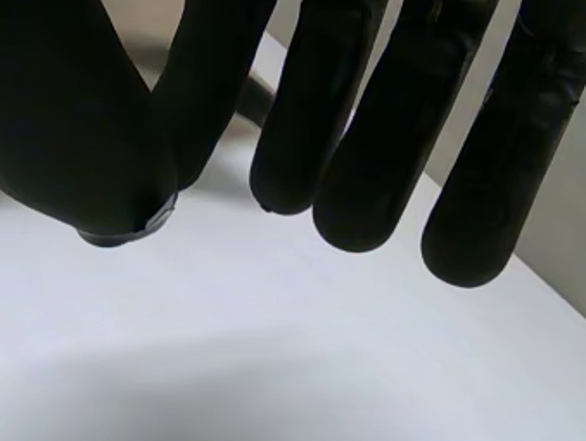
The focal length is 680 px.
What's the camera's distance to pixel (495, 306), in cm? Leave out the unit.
46.0
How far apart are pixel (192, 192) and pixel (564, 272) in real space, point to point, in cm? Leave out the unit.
35.3
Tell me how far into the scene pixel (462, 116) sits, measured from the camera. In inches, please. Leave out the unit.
25.0
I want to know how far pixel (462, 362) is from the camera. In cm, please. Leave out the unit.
36.7
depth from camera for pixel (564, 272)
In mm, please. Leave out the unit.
571
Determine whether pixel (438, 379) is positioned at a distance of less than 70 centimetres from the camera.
yep
